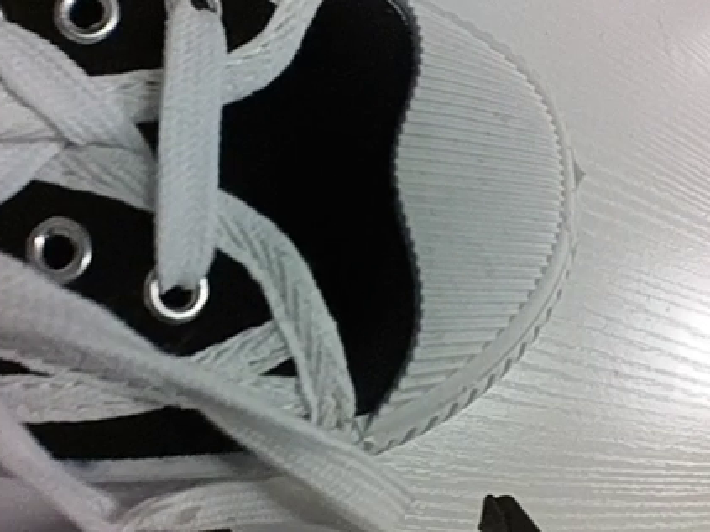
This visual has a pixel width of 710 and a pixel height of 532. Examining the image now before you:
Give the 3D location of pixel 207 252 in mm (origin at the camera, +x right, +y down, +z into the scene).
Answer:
(-18, -2, 67)

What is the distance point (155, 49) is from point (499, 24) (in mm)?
123

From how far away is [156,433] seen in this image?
2.61 inches

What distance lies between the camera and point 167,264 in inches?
2.54

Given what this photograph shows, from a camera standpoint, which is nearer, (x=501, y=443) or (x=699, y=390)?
(x=501, y=443)

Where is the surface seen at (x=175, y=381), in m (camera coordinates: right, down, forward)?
(-0.021, 0.014, 0.064)

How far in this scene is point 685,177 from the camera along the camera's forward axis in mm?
184

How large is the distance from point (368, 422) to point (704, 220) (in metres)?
0.170

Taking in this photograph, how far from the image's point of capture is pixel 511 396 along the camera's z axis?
0.137 m

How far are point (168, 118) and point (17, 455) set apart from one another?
1.70 inches

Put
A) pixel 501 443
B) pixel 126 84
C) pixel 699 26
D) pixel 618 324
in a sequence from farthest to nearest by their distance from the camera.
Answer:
pixel 699 26 → pixel 618 324 → pixel 501 443 → pixel 126 84

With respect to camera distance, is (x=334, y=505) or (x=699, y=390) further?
(x=699, y=390)

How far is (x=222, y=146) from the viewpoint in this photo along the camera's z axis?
72 mm

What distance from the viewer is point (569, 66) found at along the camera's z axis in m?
0.167

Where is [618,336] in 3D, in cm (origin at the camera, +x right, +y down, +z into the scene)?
(7.7, 2.2, 15.6)

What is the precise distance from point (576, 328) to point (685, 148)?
0.313ft

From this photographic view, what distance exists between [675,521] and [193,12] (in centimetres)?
19.6

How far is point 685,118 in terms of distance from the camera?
0.191 metres

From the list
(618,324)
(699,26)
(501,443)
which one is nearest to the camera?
(501,443)

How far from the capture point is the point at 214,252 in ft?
0.225

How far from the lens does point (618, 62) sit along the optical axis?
0.586 ft

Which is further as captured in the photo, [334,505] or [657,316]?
[657,316]
